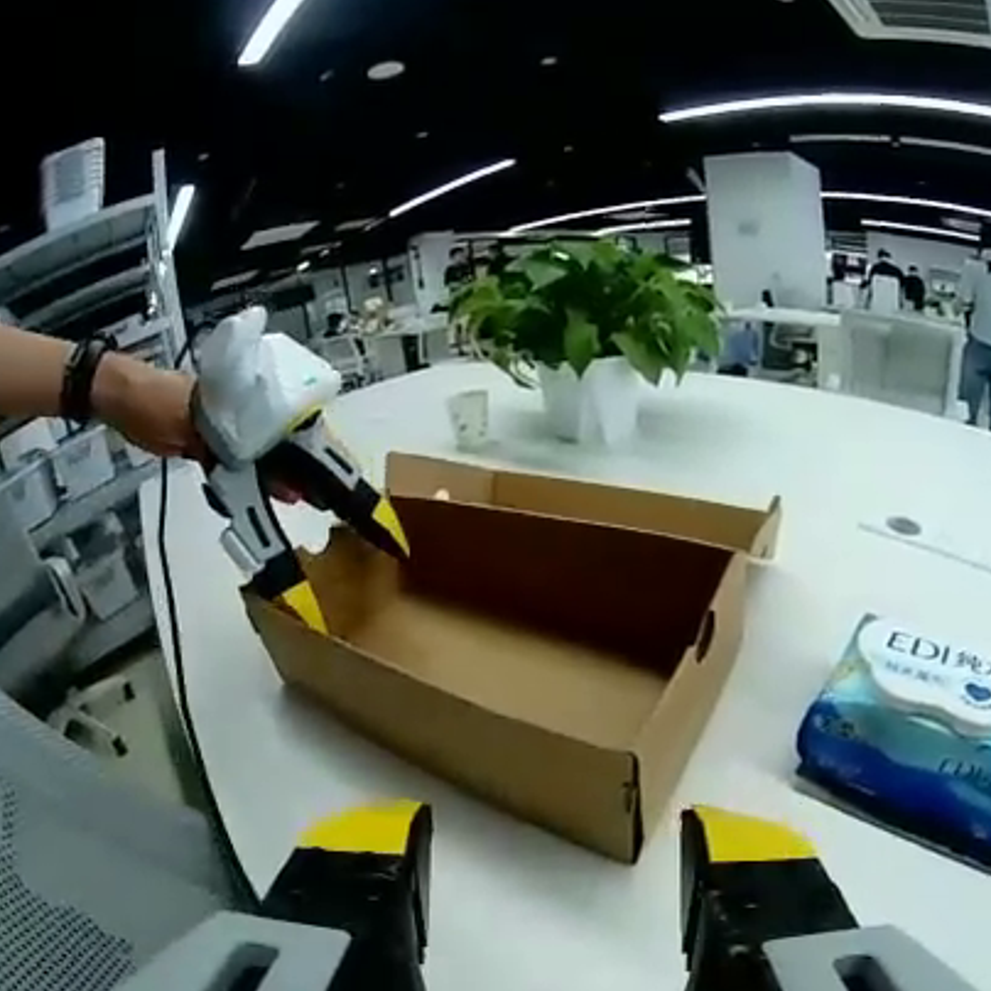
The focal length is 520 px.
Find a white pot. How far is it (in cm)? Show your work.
Position in the image: (589, 405)
Opposite edges: (544, 409), (639, 398)
Span in the image = √((639 − 544)² + (409 − 398)²) = 96 px
Real span ≈ 14.3 cm
Depth = focal length × real span ÷ span in the image = 520 × 14.3 ÷ 96 = 77.5 cm
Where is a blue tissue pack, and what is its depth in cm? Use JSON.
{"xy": [928, 729], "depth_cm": 18.7}
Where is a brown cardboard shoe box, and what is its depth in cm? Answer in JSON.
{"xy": [540, 661], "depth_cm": 34.7}
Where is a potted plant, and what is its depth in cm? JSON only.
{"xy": [589, 320], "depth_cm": 60.2}
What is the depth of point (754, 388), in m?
1.001
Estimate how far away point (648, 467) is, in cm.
64.2
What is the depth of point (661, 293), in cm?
60.2
